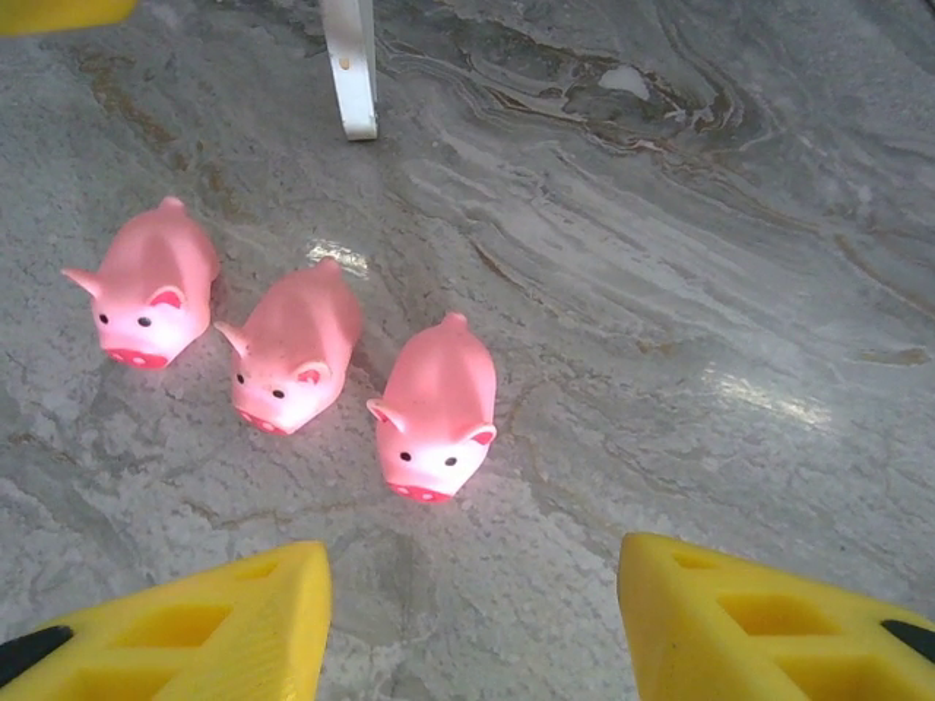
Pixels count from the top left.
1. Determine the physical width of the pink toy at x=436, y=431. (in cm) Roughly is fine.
3 cm, roughly.
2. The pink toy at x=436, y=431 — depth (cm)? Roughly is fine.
Estimated at 14 cm.
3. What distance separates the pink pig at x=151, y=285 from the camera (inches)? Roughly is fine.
About 6 in from the camera.
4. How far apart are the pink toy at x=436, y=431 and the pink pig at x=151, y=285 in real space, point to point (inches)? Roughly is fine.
Just about 4 in.
